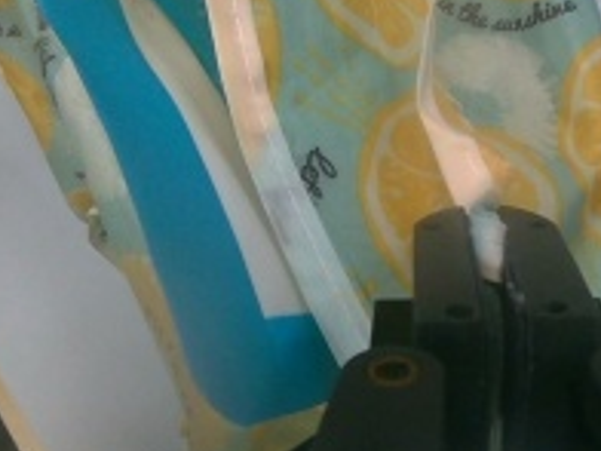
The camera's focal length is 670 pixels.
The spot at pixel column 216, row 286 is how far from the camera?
roughly 0.109 m
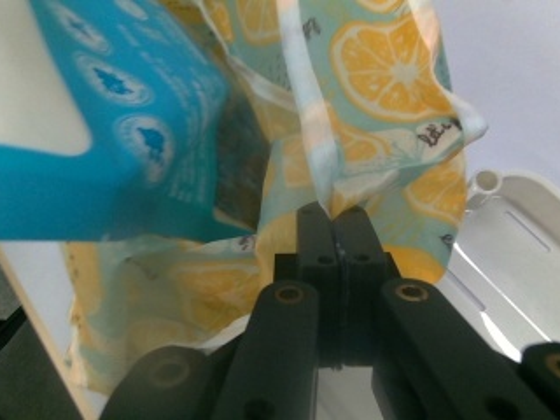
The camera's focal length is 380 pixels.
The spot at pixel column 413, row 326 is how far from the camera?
roughly 0.061 m
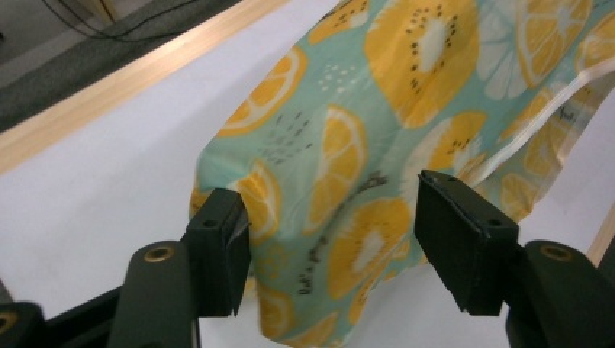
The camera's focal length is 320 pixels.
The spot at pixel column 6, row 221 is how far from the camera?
roughly 0.317 m
